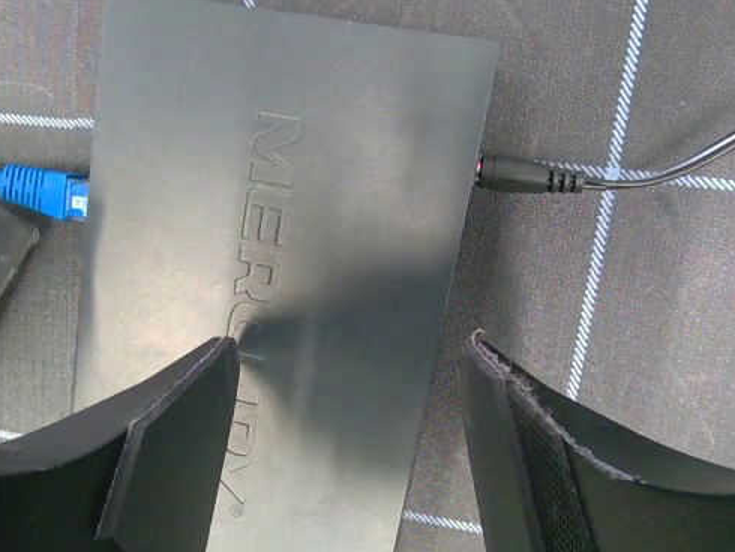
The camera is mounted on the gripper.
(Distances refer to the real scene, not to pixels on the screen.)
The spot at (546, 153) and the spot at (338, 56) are 6 centimetres apart.
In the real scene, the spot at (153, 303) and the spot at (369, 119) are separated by 7 centimetres, point to point.
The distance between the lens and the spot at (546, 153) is 16 centimetres.
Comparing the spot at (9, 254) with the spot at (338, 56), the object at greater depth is the spot at (9, 254).
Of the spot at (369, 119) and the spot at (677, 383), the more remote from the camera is the spot at (677, 383).
